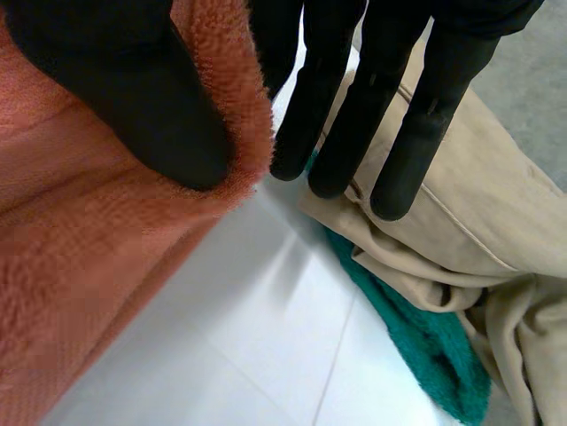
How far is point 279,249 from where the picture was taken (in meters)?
0.194

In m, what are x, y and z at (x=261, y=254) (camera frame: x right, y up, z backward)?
(-0.010, -0.023, -0.184)

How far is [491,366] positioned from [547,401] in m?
0.034

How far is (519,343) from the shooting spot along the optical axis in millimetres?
182

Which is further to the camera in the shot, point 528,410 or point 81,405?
point 528,410

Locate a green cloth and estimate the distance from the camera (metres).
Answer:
(415, 354), 0.221 metres

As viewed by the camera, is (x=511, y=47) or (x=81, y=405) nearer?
(x=81, y=405)

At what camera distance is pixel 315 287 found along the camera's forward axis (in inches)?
7.83

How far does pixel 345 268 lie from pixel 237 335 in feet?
0.315

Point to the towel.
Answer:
(88, 267)

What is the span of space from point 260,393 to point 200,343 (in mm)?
34

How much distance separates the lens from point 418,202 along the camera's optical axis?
0.164 metres

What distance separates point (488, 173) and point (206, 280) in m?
0.142

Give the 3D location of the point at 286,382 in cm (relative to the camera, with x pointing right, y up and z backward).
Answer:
(0.3, -7.8, -15.7)

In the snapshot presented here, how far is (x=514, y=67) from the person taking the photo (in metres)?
0.522

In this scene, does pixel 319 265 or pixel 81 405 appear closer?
pixel 81 405

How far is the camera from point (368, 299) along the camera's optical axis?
22.8cm

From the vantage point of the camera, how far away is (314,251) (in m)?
0.213

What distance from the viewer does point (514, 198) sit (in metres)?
0.161
